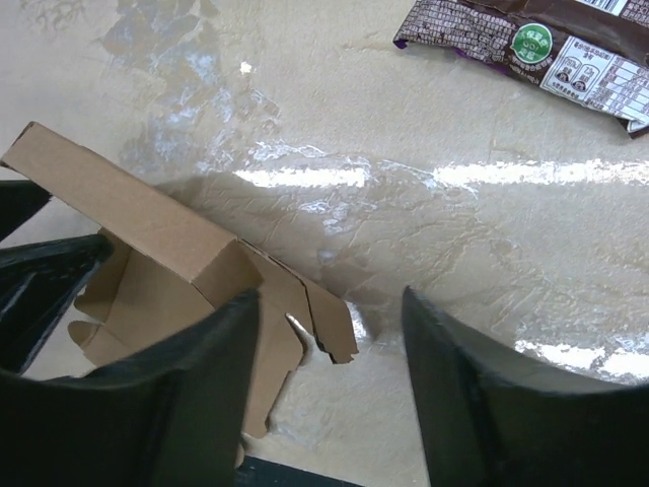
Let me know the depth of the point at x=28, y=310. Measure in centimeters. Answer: 19 cm.
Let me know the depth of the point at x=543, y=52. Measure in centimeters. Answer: 16 cm.
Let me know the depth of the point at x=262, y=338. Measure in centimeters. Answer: 23 cm.
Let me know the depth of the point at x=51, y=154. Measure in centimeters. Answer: 17 cm.
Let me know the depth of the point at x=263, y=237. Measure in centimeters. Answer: 23 cm.
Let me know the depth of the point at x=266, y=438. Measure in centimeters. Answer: 24 cm.
